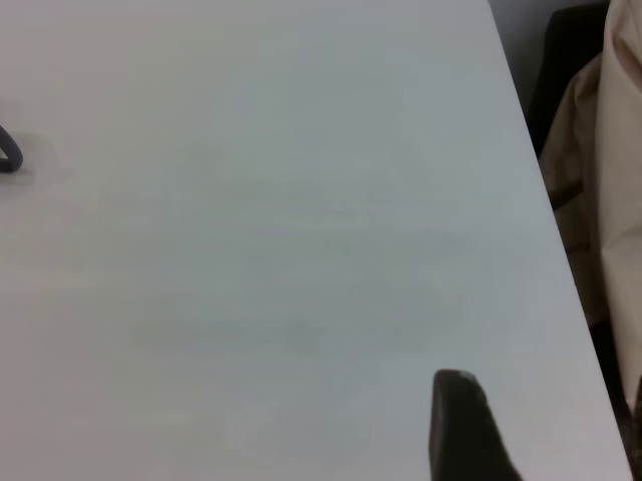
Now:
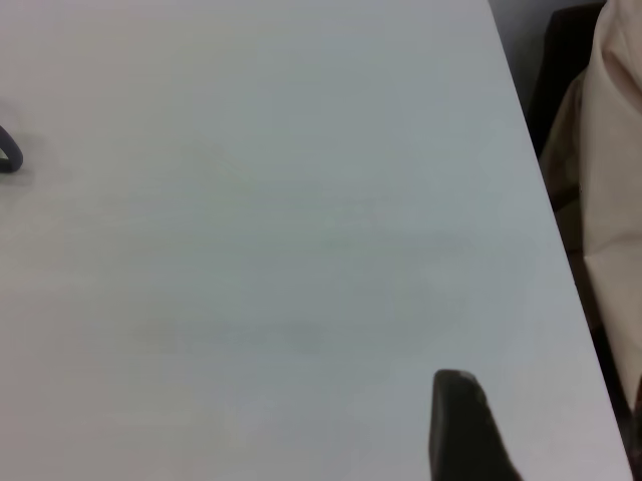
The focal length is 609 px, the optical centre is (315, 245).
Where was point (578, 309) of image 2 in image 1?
[577, 308]
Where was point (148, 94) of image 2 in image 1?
[148, 94]
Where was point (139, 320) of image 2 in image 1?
[139, 319]
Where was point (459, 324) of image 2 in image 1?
[459, 323]
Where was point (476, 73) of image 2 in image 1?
[476, 73]
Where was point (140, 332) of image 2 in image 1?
[140, 331]
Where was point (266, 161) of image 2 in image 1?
[265, 161]
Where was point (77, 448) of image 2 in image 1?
[76, 448]
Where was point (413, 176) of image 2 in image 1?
[413, 176]
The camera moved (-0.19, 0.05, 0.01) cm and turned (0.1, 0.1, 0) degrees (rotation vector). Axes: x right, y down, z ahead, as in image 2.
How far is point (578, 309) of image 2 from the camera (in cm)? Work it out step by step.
In image 1: (577, 308)
Lens distortion: small
With the camera's turn undone = (577, 308) rotated by (-0.1, -0.1, 0) degrees = (576, 309)
Parallax in x = 576 - 578 = -2 px, too small to triangulate
Depth by eye ~ 52.4 cm
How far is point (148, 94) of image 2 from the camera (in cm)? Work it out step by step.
In image 1: (148, 94)
Lens distortion: small
With the camera's turn undone = (148, 94) rotated by (-0.1, -0.1, 0) degrees = (147, 95)
Parallax in x = 147 - 148 = -1 px, too small to triangulate
Depth by eye ~ 63.0 cm
